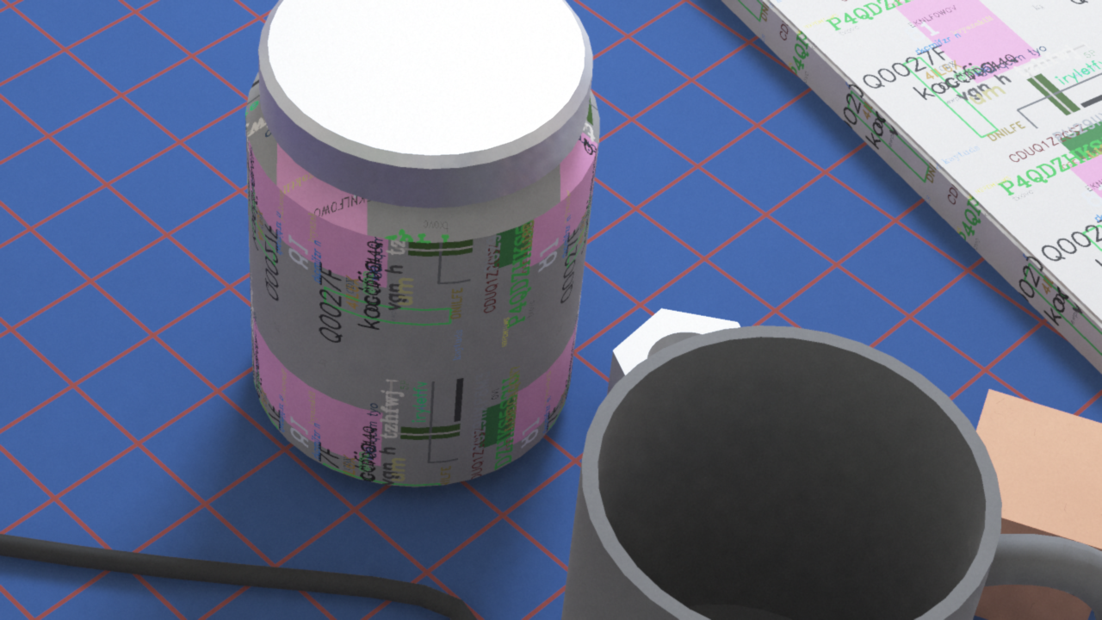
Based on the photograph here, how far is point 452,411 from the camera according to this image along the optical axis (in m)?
0.535

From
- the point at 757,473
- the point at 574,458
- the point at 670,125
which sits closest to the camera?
the point at 757,473

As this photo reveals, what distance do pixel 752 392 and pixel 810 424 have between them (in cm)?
1.5

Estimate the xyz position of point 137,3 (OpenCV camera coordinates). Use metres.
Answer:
(-0.114, -0.085, 0.668)

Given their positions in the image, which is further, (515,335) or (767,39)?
(767,39)

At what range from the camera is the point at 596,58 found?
2.186ft

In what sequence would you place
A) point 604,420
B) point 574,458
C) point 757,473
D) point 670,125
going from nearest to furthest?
point 604,420 → point 757,473 → point 574,458 → point 670,125

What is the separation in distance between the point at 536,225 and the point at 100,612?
13.0 cm

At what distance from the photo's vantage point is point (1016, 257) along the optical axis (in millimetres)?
612

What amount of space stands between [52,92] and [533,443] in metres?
0.174

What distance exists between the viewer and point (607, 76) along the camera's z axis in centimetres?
66.2

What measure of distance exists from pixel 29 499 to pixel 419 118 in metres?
0.136

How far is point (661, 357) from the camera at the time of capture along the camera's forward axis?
468 mm

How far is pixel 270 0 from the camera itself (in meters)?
0.673

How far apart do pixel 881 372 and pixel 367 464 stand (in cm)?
13.2

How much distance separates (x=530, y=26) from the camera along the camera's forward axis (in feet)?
1.679

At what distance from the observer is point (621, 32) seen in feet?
2.213

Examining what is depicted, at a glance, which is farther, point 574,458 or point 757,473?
point 574,458

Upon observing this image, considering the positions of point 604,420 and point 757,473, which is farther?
point 757,473

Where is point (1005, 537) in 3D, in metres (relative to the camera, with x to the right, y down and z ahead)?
(0.086, 0.043, 0.460)

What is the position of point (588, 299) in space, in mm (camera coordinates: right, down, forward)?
(9, -3, 605)

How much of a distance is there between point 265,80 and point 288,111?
11 mm

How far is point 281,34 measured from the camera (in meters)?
0.504
